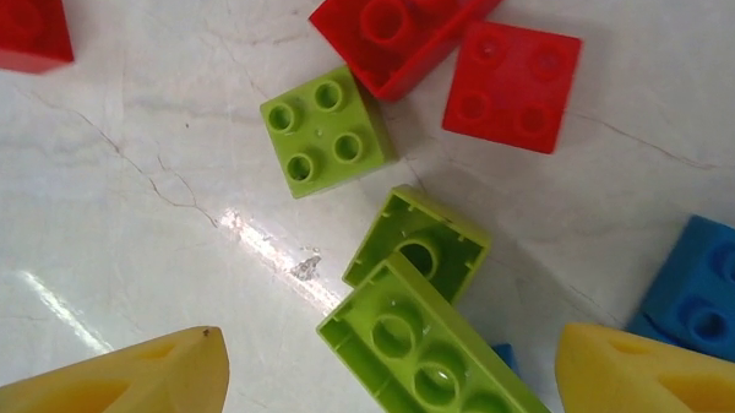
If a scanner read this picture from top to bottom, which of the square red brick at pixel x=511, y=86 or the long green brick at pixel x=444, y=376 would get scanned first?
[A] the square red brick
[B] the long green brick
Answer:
[A]
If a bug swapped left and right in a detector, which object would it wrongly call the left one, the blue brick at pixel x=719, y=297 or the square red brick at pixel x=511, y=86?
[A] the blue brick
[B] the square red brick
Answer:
[A]
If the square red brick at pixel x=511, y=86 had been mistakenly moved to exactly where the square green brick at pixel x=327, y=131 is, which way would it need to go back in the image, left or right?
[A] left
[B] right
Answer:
[B]
